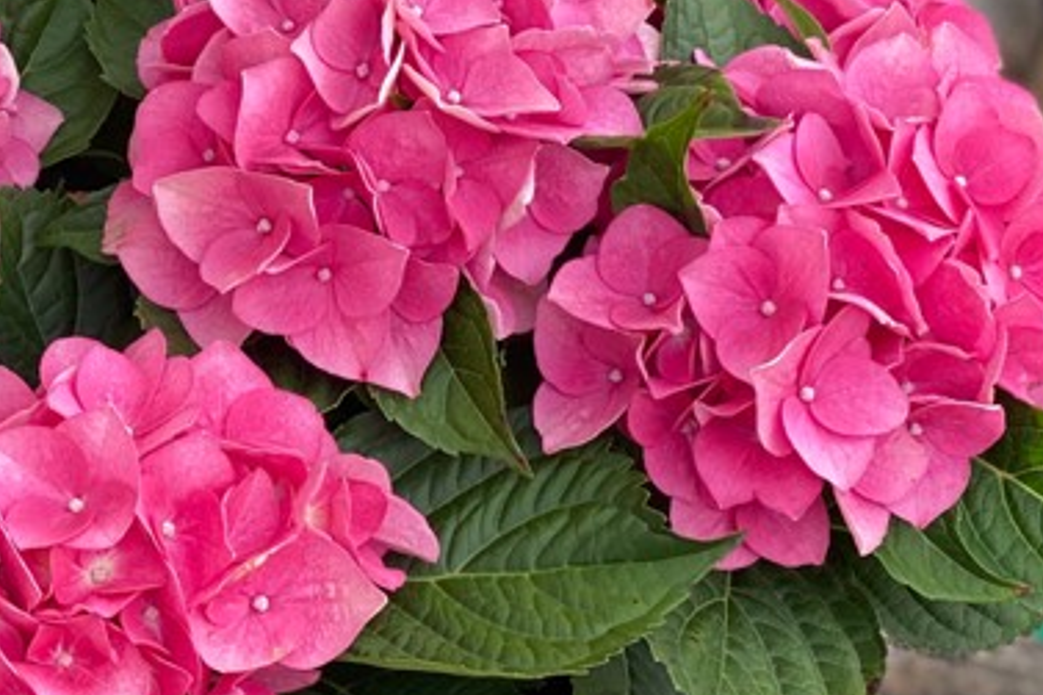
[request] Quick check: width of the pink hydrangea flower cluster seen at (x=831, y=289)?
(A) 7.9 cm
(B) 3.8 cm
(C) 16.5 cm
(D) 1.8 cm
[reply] (C)
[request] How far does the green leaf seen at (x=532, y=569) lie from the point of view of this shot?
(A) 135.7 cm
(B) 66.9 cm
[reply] (A)
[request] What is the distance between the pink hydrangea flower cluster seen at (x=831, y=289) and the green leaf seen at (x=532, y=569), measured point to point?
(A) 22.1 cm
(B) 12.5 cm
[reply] (B)
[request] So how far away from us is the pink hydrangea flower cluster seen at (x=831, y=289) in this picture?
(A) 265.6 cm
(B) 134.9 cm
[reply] (B)
